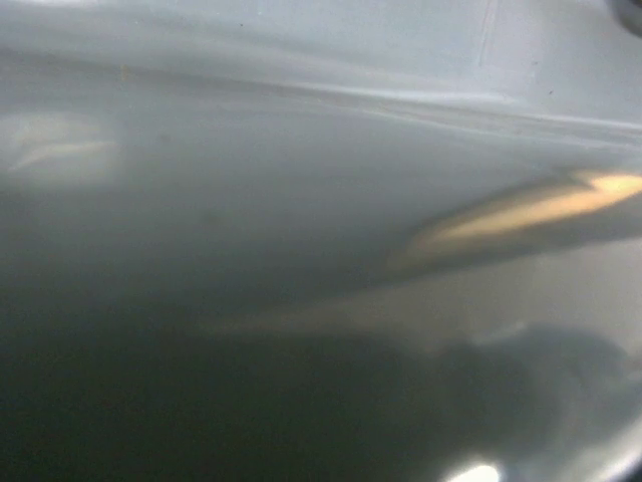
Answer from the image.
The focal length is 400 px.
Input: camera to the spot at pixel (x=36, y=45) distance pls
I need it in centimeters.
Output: 11.8 cm
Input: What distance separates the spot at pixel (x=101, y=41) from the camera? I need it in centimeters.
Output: 12.5 cm
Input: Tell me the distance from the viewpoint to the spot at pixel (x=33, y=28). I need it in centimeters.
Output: 11.6 cm
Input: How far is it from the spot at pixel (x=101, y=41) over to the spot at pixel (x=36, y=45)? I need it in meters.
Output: 0.018 m
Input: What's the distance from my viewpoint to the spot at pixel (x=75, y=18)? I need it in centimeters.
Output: 12.0 cm
